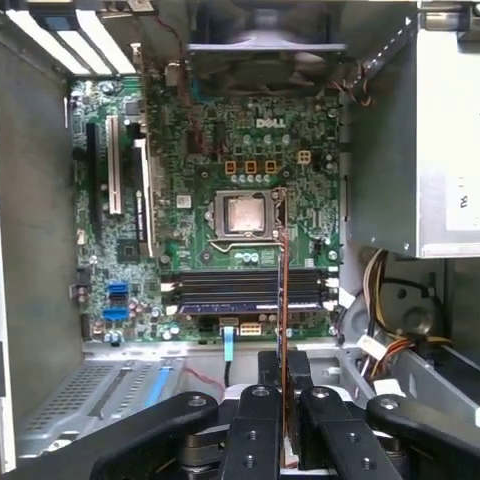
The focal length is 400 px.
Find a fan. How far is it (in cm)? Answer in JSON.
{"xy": [274, 50], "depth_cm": 22.2}
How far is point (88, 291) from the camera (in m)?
0.37
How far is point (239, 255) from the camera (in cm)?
37.2
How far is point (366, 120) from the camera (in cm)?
31.6
